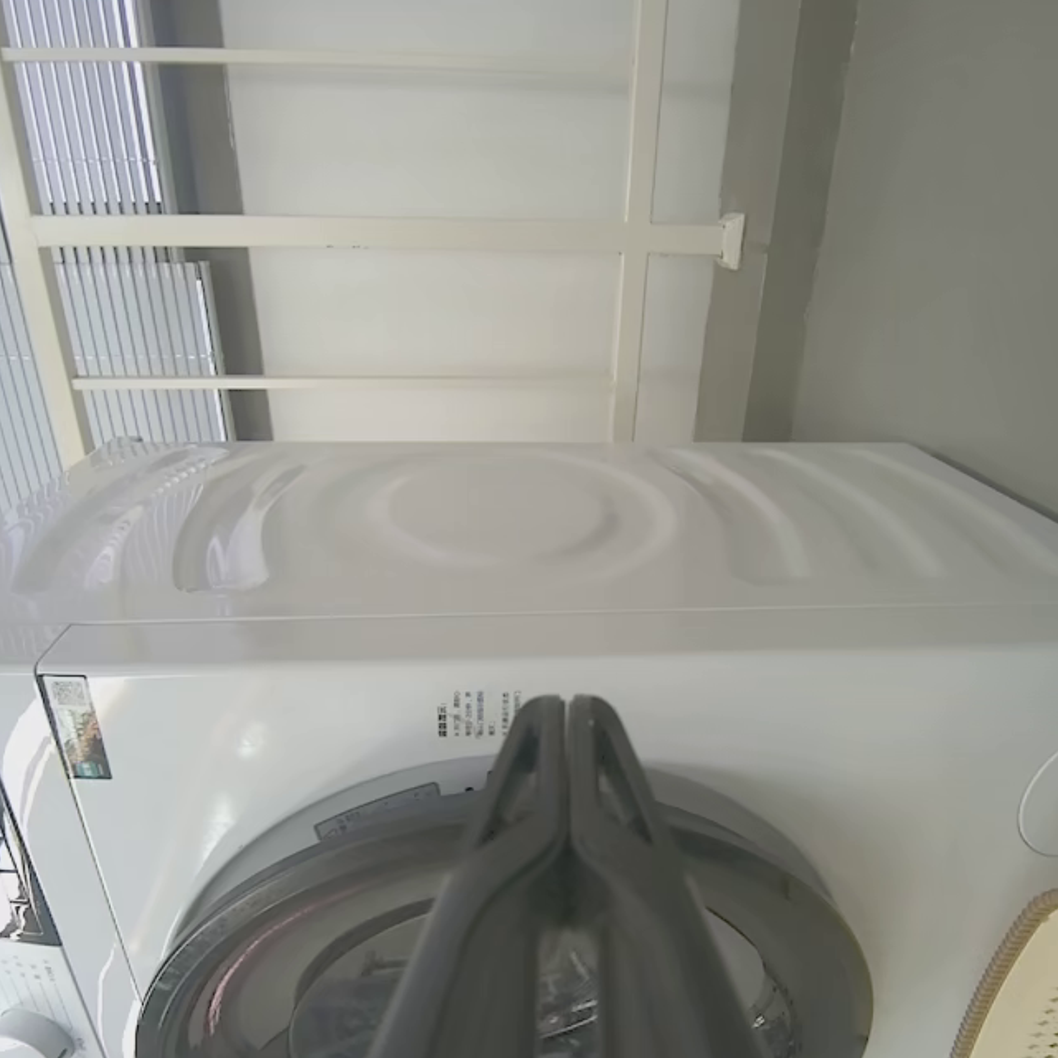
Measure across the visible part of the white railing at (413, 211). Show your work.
Actual span ≈ 80.6 cm
Opposite edges: (5, 229), (651, 202)
Apparent span = √((651 - 5)² + (229 - 202)²) = 647 px
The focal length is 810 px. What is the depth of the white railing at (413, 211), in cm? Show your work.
Distance from the camera = focal length × actual span / apparent span = 810 × 80.6 / 647 = 100.9 cm
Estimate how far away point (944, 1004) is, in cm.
55.0
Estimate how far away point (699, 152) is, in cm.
109.4
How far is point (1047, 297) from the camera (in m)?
0.62
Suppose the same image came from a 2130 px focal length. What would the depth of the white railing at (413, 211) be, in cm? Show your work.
Distance from the camera = focal length × actual span / apparent span = 2130 × 80.6 / 647 = 265.3 cm
